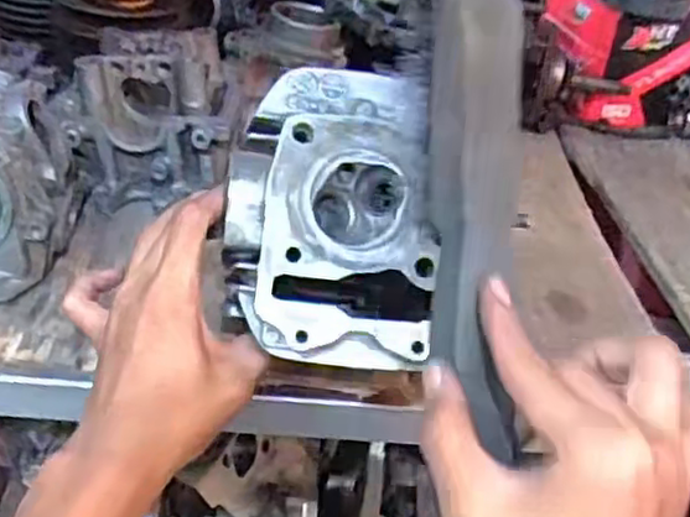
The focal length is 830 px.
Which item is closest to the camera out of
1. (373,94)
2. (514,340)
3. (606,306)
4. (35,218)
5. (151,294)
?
(514,340)

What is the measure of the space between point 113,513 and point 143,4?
47.2 centimetres

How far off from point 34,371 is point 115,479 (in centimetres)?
13.5

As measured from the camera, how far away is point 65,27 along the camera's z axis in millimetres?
686

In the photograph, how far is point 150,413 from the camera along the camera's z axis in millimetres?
382

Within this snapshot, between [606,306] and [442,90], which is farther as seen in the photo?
[606,306]

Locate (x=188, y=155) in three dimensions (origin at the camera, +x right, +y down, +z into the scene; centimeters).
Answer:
(-11.2, -7.4, 59.5)

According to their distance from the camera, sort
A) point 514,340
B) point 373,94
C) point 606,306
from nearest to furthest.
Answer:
point 514,340
point 373,94
point 606,306

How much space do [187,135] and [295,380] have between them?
0.680 feet

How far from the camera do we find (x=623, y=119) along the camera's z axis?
86.1 centimetres

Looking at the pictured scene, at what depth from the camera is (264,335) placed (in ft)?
1.295

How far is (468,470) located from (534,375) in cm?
4.2

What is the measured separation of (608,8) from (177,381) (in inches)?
24.64

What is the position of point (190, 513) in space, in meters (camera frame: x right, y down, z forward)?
(-0.176, 0.290, 0.922)

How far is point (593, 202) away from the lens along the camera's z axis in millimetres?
728

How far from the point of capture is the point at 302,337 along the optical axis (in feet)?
1.304

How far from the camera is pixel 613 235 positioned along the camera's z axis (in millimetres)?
687

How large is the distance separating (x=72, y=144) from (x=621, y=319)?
1.296ft

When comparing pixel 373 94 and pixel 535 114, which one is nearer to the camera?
pixel 373 94

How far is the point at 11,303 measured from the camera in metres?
0.498

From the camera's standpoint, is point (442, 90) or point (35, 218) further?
point (35, 218)

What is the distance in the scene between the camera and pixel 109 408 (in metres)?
0.386

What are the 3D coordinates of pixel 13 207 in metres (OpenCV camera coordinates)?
(-0.195, -0.030, 0.483)
